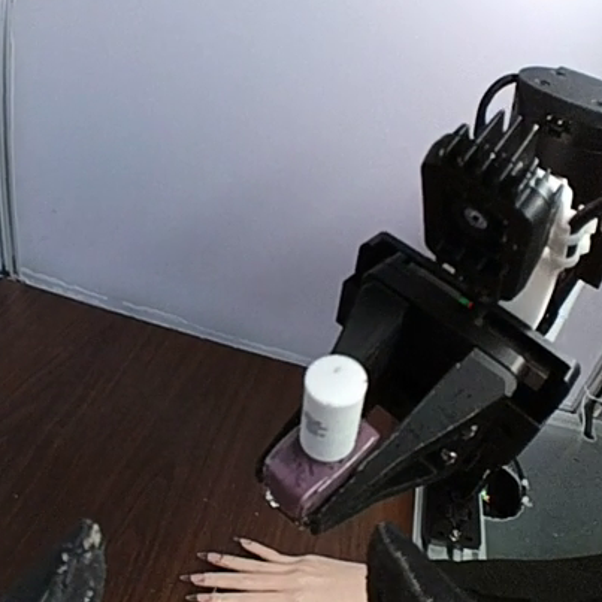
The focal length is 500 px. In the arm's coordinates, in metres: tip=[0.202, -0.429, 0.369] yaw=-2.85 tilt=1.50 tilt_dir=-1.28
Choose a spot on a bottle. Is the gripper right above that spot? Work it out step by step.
Bottle: pixel (326, 438)
Spot straight below the gripper: below the picture
Error right in the picture ~ 0.025 m
Error up in the picture ~ 0.039 m
Picture right, in the arm's axes = (cos(yaw), sin(yaw)) = (cos(-2.85), sin(-2.85)) = (-0.958, -0.287)
Picture up, in the arm's axes = (-sin(yaw), cos(yaw)) = (0.287, -0.958)
Move = error right * picture right + error up * picture up = 0.025 * (-0.958, -0.287) + 0.039 * (0.287, -0.958) = (-0.013, -0.045) m
New position = tip + move = (0.202, -0.429) + (-0.013, -0.045) = (0.189, -0.474) m
Distance to move = sqrt((-0.013)**2 + (-0.045)**2) = 0.047 m
Lined up (within 0.02 m)? 0.047 >= 0.02, so no
